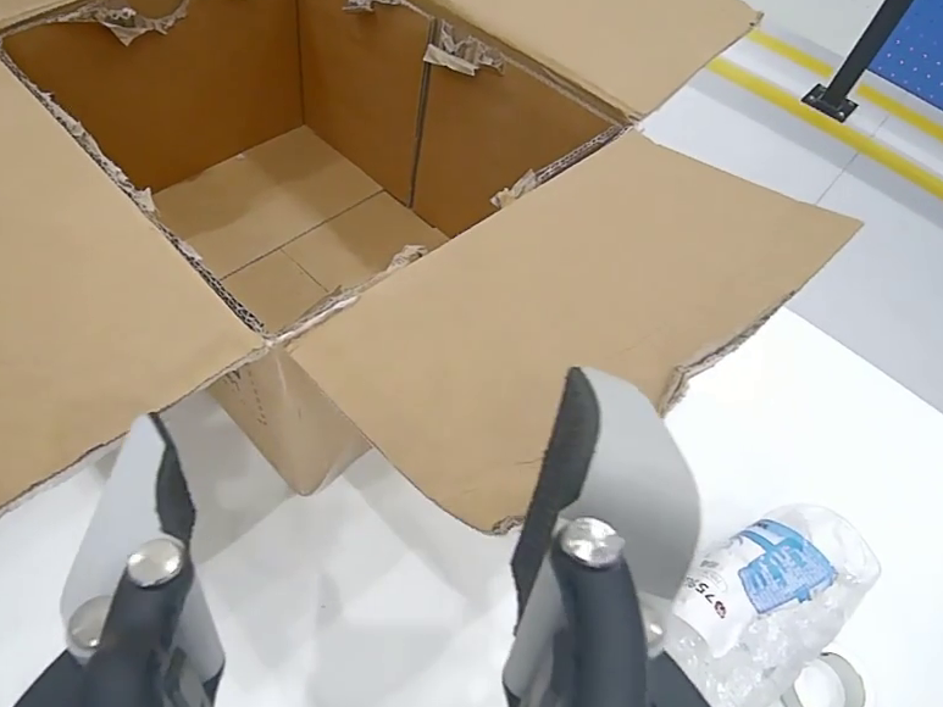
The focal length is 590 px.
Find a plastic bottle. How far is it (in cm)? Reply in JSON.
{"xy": [770, 595], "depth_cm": 29.0}
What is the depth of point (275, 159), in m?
0.525
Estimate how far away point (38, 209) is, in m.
0.260
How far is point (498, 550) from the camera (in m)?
0.352
